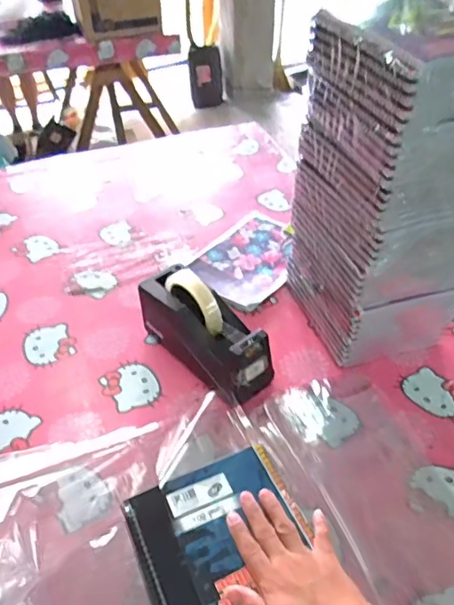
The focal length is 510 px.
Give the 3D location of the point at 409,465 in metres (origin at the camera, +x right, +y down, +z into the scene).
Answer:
(0.212, 0.191, 0.593)

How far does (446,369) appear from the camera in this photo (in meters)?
0.704

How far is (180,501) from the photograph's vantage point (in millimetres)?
500

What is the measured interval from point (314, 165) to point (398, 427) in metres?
0.340

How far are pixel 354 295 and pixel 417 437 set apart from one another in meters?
0.189

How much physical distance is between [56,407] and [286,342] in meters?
0.333

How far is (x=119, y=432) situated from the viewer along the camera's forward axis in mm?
632

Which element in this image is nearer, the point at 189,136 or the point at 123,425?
the point at 123,425

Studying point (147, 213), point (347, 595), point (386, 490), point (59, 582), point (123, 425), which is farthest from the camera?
point (147, 213)

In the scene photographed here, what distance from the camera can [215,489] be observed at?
50.8cm

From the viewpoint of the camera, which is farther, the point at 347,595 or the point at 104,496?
the point at 104,496

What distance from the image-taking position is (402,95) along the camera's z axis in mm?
461

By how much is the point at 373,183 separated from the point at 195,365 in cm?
31.8

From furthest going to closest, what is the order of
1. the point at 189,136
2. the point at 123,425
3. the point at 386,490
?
1. the point at 189,136
2. the point at 123,425
3. the point at 386,490

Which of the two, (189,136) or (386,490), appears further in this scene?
(189,136)

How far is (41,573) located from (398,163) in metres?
0.538

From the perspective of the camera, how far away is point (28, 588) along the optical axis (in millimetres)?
483

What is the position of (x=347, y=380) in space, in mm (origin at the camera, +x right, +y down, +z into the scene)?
(161, 105, 682)

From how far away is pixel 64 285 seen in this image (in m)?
0.838

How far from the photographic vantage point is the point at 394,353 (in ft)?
2.330

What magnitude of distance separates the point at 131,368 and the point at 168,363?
0.169 feet

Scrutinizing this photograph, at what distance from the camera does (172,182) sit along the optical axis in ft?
3.607

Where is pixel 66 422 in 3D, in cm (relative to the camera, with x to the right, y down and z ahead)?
(-20.8, 15.5, 64.3)
